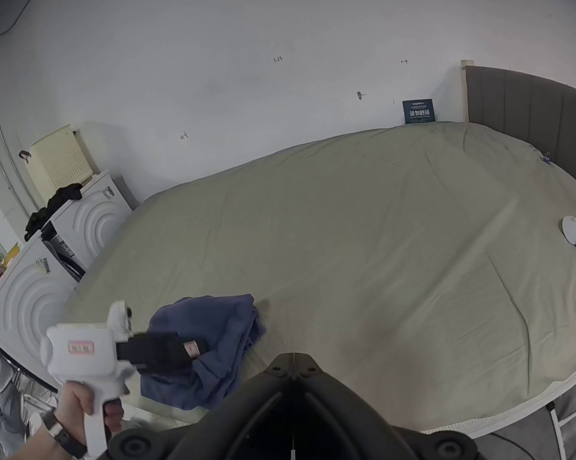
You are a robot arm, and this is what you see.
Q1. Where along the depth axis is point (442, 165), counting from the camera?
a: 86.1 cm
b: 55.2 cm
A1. b

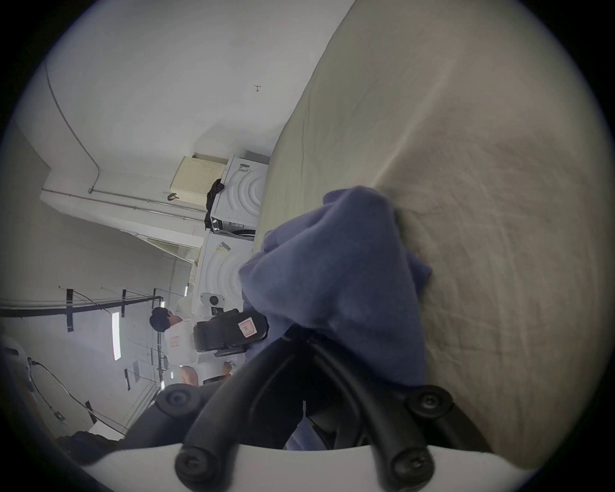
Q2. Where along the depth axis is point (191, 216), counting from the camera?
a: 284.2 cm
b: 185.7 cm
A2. b

